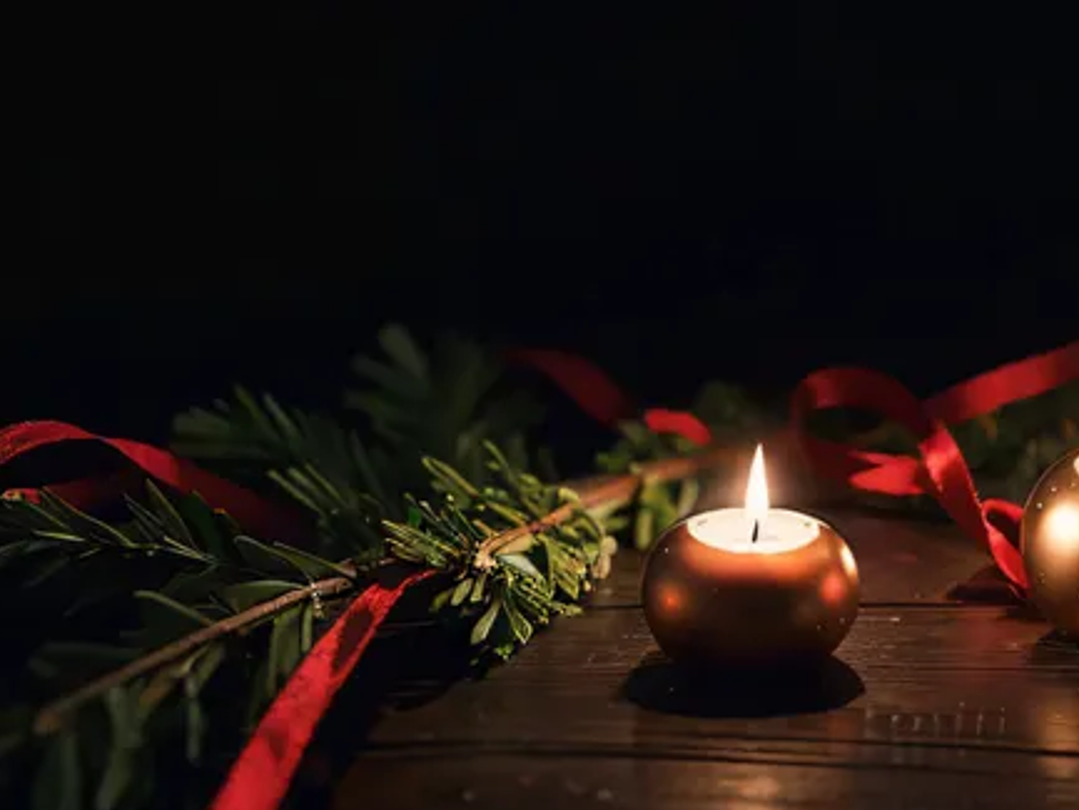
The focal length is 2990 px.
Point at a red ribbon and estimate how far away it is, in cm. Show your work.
Position in the image: (604, 395)
Endpoints: (509, 350), (711, 442)
Size in the image = √((711 - 509)² + (442 - 350)²) = 222 px
Actual size ≈ 7.2 cm
Distance from the camera = focal length × actual size / size in the image = 2990 × 7.2 / 222 = 97.0 cm
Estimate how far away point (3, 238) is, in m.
1.16
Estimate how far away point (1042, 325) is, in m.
1.17
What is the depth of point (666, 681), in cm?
77.2
